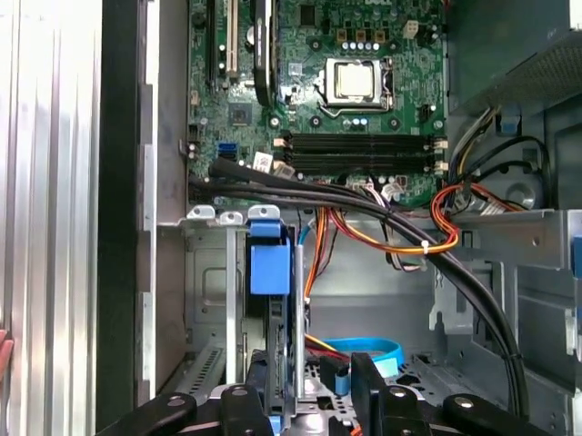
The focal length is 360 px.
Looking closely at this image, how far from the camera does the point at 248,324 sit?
0.198 meters

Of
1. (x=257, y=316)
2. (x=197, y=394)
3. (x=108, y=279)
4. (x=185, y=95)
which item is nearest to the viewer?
(x=108, y=279)

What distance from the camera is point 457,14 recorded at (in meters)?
0.334

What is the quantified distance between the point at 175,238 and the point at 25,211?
159 millimetres

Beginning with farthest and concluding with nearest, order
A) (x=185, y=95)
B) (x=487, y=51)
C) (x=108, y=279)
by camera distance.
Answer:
1. (x=185, y=95)
2. (x=487, y=51)
3. (x=108, y=279)

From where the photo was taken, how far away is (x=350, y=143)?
334 mm

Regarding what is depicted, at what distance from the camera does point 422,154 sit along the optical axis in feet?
1.110

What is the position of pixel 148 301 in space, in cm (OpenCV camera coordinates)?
(-7.3, 4.0, 18.3)

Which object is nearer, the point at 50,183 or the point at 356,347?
the point at 356,347

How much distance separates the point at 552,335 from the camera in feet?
0.684

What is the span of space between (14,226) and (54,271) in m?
0.057

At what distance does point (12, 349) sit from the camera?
33.9 cm

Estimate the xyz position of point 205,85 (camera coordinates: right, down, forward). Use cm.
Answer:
(-8.1, -12.9, 33.8)

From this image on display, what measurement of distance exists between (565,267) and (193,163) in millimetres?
291

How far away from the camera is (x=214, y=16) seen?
1.090 feet

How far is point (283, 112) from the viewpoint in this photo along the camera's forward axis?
34.0 centimetres

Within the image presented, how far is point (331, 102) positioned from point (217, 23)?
13.1cm

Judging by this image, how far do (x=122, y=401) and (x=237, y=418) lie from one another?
116 millimetres

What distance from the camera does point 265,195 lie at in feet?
0.873

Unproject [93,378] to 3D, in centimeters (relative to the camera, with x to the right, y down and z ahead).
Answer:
(-19.2, 15.1, 34.4)

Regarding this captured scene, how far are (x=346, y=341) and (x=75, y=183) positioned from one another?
0.292 metres

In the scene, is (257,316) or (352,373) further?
(257,316)
